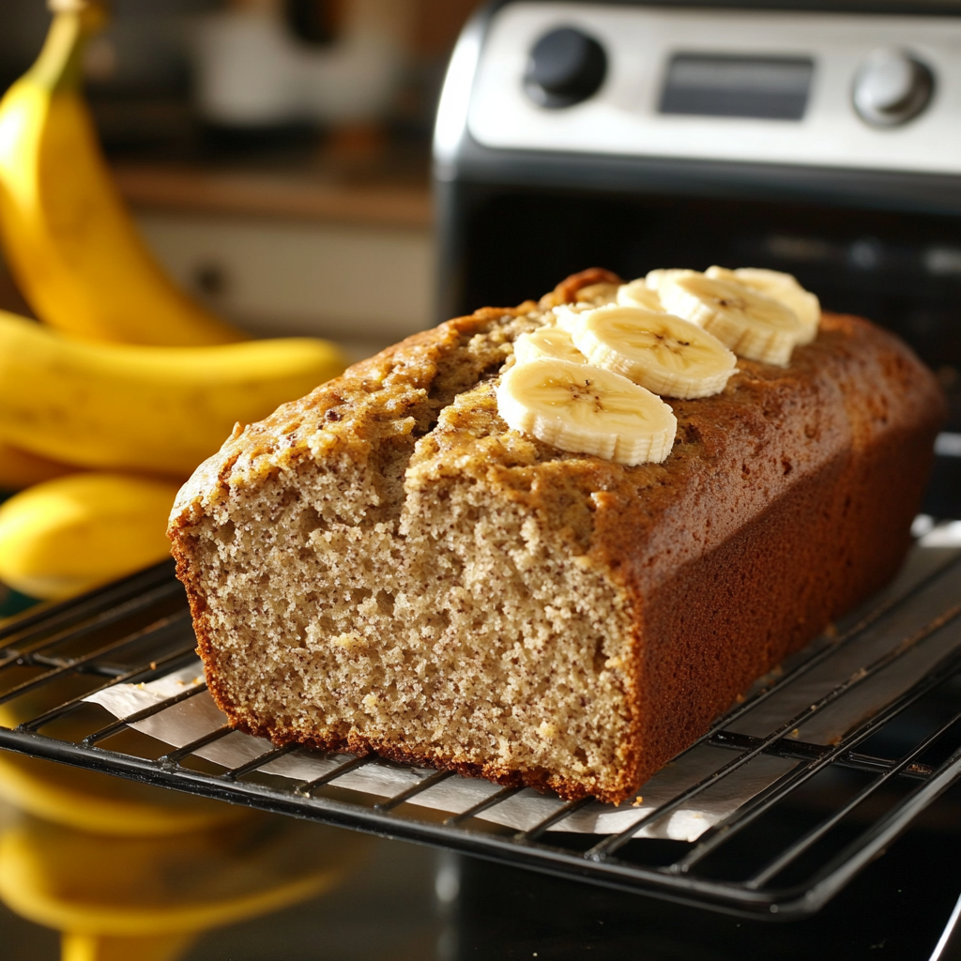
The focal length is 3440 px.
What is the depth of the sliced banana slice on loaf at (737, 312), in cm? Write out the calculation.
Edge pixels: (658, 279), (793, 346)
Actual span ≈ 3.6 cm
Span in pixels = sqrt((793 - 658)^2 + (346 - 279)^2) = 151 px
Depth = focal length * actual span / span in pixels = 3440 * 3.6 / 151 = 82.0 cm
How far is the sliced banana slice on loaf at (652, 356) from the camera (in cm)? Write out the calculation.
Edge pixels: (578, 316), (727, 382)
Actual span ≈ 3.7 cm
Span in pixels = sqrt((727 - 578)^2 + (382 - 316)^2) = 163 px
Depth = focal length * actual span / span in pixels = 3440 * 3.7 / 163 = 78.1 cm
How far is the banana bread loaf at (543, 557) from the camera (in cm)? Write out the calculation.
Edge pixels: (168, 533), (909, 533)
Actual span ≈ 16.6 cm
Span in pixels = 909 - 168 = 741 px
Depth = focal length * actual span / span in pixels = 3440 * 16.6 / 741 = 77.1 cm
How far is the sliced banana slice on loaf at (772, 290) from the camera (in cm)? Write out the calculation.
Edge pixels: (711, 266), (812, 340)
Actual span ≈ 3.1 cm
Span in pixels = sqrt((812 - 711)^2 + (340 - 266)^2) = 125 px
Depth = focal length * actual span / span in pixels = 3440 * 3.1 / 125 = 85.3 cm
